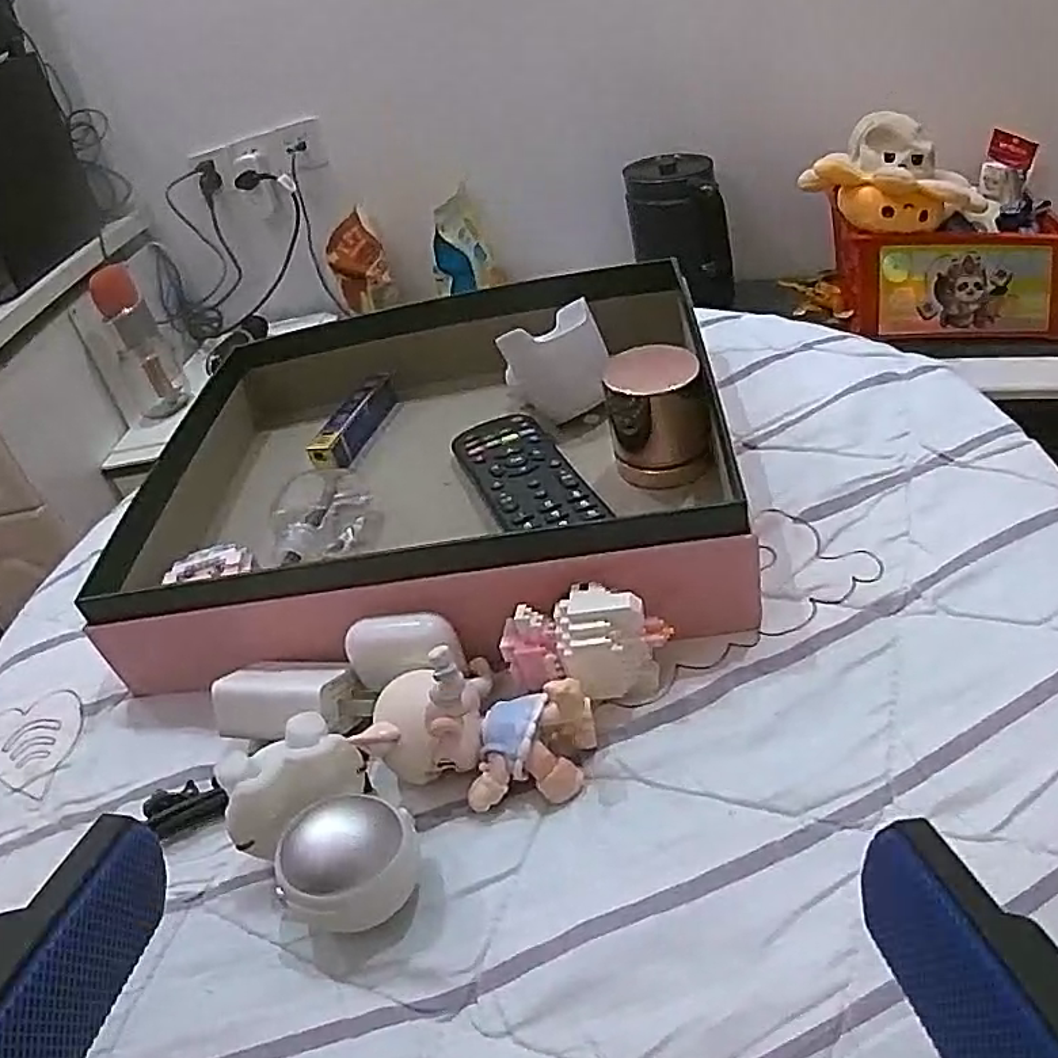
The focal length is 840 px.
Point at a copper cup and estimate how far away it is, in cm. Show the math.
Position in the image: (655, 414)
Opposite edges: (644, 347), (675, 486)
Size in the image = sqrt((675 - 644)**2 + (486 - 347)**2) = 142 px
True size ~ 6.5 cm
Depth = focal length * true size / size in the image = 840 * 6.5 / 142 = 38.5 cm
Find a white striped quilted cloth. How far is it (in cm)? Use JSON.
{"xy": [659, 947], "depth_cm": 22.5}
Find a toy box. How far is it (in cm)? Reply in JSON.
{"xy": [956, 278], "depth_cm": 91.8}
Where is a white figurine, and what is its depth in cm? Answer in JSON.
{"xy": [289, 784], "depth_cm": 25.2}
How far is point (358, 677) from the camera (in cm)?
31.1
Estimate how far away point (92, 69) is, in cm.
109.7
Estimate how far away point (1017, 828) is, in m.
0.218
